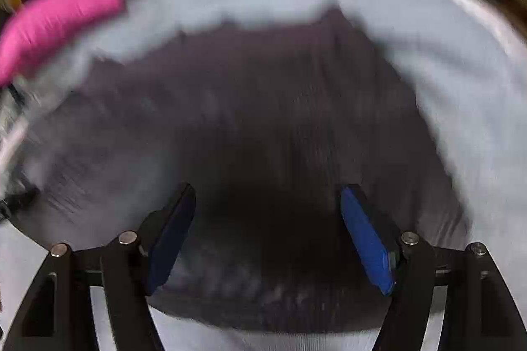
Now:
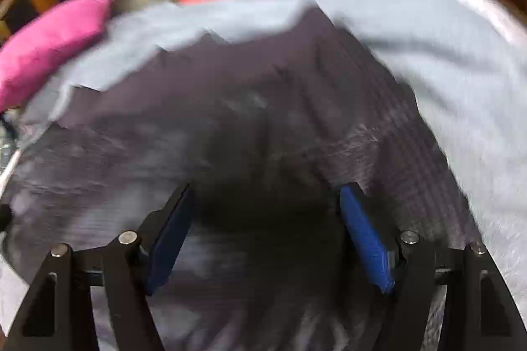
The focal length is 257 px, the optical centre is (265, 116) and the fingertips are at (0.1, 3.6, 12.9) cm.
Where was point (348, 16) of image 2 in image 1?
[361, 14]
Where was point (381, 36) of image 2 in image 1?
[389, 35]
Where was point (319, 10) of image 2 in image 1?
[336, 4]
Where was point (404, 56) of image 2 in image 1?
[409, 56]
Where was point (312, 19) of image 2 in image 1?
[329, 12]
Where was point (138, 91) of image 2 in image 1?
[156, 69]
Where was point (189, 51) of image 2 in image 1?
[209, 36]
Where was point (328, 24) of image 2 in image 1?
[343, 21]
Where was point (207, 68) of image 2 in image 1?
[225, 54]
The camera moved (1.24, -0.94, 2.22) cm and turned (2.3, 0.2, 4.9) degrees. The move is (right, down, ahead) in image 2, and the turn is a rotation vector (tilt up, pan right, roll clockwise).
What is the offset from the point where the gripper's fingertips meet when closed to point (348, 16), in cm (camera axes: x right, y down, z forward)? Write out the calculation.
Same point in image 1: (361, 14)
Lens distortion: too large to triangulate
Estimated depth ≈ 29.8 cm
Right of the camera ≈ 10.7 cm
Down from the camera ≈ -12.8 cm
From the fingertips = (right, down, depth) − fingertips = (10.7, -12.8, 29.8) − (0.1, 3.6, 12.9) = (10.6, -16.4, 16.9) cm
If I closed now, would that point be between the fingertips? no
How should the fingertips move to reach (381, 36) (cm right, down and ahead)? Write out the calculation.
Same point in image 1: (389, 35)
Lens distortion: too large to triangulate
Estimated depth ≈ 24.7 cm
Right of the camera ≈ 12.5 cm
Down from the camera ≈ -8.7 cm
From the fingertips = (right, down, depth) − fingertips = (12.5, -8.7, 24.7) − (0.1, 3.6, 12.9) = (12.4, -12.3, 11.8) cm
If I closed now, would that point be between the fingertips? no
